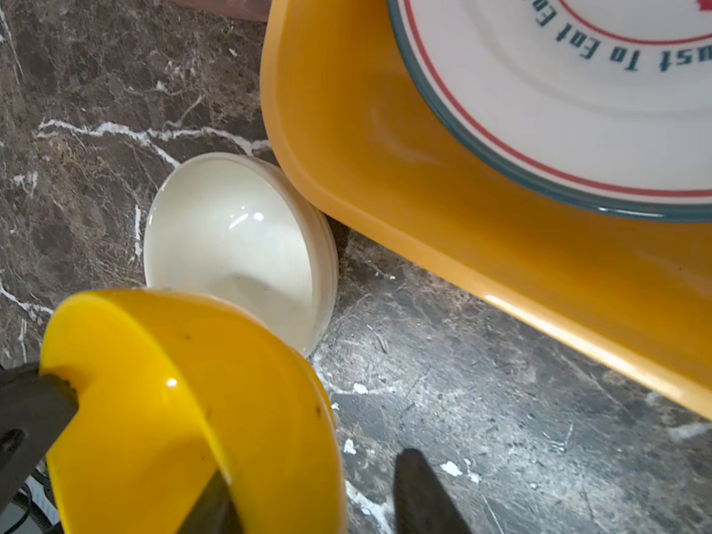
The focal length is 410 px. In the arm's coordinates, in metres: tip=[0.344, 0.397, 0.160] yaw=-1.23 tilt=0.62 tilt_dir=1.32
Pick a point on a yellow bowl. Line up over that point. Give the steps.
Yellow bowl: pixel (198, 396)
Spot straight below the gripper: (318, 472)
Offset right in the image ≈ -0.012 m
Offset up in the image ≈ 0.025 m
Image right, in the arm's axes = (cos(yaw), sin(yaw)) = (cos(-1.23), sin(-1.23)) = (0.334, -0.942)
Image up, in the arm's axes = (-sin(yaw), cos(yaw)) = (0.942, 0.334)
Move = offset right · image right + offset up · image up = -0.012 · (0.334, -0.942) + 0.025 · (0.942, 0.334) = (0.020, 0.020) m
Goal = tip + move = (0.344, 0.397) + (0.020, 0.020) = (0.364, 0.417) m
Distance to move = √(0.020² + 0.020²) = 0.028 m
Already lined up (within 0.02 m)? 0.028 ≥ 0.02, so no
